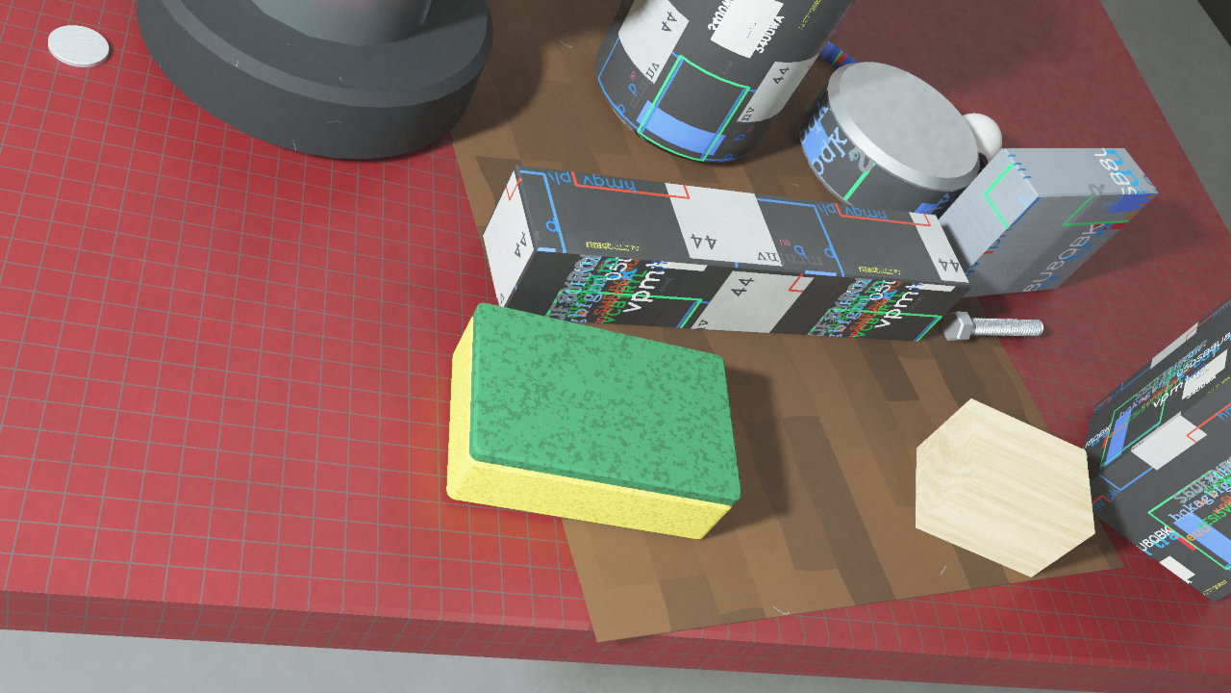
From the camera, how far is the block at (1003, 489)?
42.9 cm.

Give me the range from the camera to the coin at (78, 46).
42.6 cm.

Quick one: depth of the bolt at (974, 326)?
52.8 cm.

Which is farther from the spot the photo was taken from, the surface at (382, 118) or the can at (888, 141)?
The can at (888, 141).

How far apart are the bolt at (974, 326) and the can at (888, 141) in real space, point to point?
9.4 cm.

